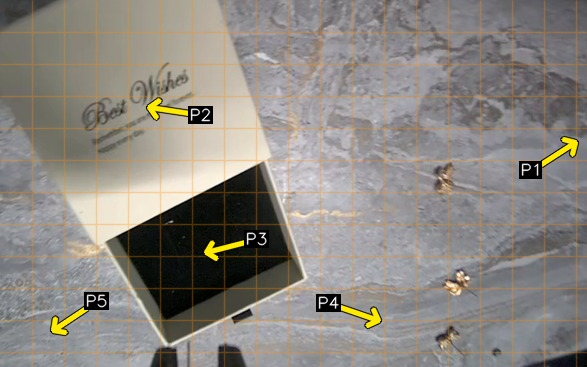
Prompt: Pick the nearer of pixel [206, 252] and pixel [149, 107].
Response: pixel [149, 107]

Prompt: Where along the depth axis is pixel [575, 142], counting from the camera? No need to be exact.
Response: about 26 centimeters

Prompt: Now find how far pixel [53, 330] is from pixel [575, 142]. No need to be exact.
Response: about 31 centimeters

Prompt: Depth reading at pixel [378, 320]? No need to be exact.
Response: about 26 centimeters

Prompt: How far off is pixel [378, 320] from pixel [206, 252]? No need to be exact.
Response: about 14 centimeters

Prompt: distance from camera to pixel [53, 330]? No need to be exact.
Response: about 17 centimeters

